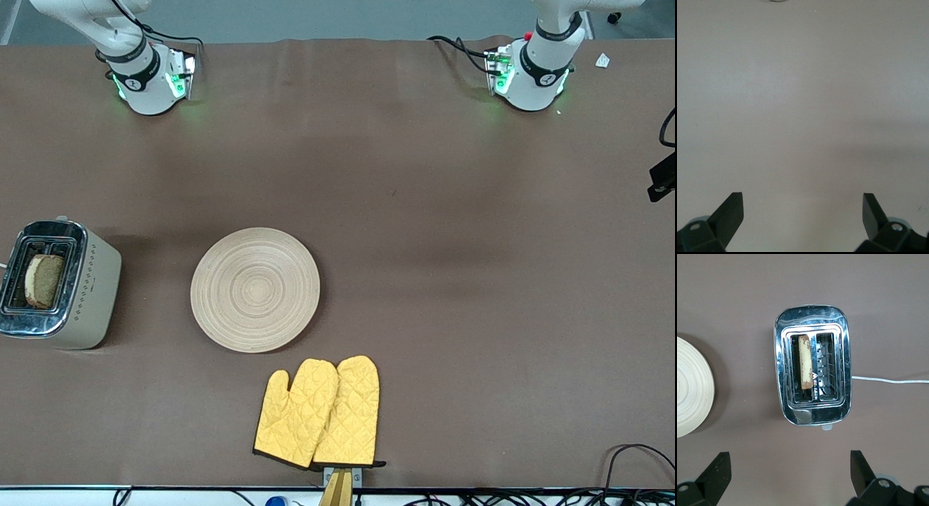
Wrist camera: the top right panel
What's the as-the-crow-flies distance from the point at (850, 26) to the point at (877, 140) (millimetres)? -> 346 mm
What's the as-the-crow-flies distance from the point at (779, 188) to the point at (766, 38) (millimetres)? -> 460 mm
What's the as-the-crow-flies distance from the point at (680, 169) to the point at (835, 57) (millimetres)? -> 598 mm
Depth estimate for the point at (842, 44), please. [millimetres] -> 582 mm
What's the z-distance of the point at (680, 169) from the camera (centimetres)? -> 67.2 cm
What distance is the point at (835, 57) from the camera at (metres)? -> 0.588 m
